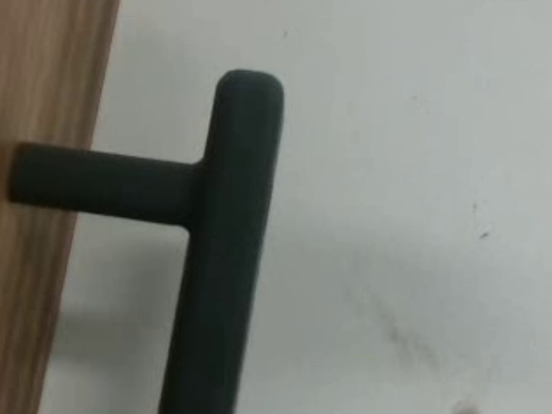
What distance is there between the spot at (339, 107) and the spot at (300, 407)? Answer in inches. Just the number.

3.3

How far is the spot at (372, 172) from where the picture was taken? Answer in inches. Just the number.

11.6

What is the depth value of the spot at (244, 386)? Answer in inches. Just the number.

11.1

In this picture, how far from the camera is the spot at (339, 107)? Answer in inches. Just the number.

11.9

